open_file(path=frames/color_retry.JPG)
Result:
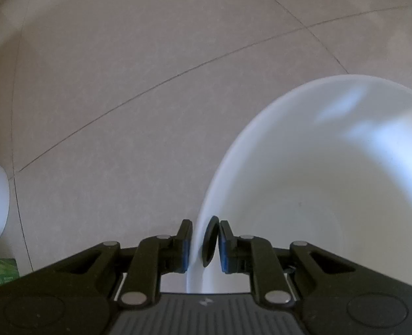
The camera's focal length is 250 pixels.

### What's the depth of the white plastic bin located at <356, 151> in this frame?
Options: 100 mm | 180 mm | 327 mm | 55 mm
180 mm

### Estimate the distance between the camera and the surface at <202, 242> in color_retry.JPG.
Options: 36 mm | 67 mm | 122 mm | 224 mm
122 mm

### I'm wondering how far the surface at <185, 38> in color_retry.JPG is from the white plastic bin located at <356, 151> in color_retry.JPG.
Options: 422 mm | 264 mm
422 mm

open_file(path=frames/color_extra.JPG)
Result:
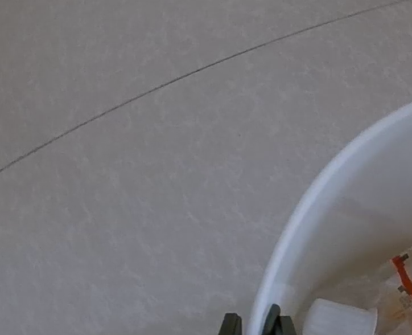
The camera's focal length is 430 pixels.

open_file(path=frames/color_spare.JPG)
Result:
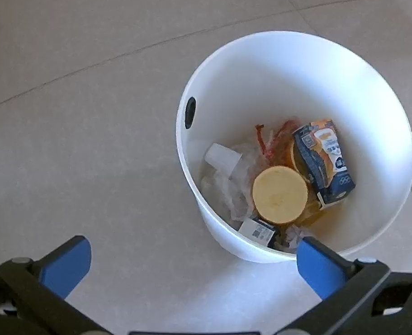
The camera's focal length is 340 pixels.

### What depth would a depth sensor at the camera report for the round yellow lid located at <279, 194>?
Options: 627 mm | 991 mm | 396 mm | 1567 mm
396 mm

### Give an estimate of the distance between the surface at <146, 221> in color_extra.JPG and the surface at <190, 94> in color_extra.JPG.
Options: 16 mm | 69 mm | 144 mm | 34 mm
144 mm

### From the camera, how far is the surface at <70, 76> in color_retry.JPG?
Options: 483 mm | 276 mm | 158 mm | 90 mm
483 mm

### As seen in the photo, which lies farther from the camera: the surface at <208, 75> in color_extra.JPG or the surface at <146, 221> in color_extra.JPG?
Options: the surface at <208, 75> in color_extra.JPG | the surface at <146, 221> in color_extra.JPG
the surface at <208, 75> in color_extra.JPG

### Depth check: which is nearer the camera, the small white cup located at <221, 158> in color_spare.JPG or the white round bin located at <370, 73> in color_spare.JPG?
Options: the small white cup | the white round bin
the white round bin

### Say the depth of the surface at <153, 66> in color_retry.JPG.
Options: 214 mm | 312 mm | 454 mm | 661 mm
454 mm

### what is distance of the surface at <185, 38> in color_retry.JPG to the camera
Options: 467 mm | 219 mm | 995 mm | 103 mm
467 mm

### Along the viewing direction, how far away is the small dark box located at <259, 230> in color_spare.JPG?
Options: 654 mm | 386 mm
386 mm

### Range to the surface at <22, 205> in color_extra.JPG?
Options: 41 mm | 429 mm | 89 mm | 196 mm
429 mm

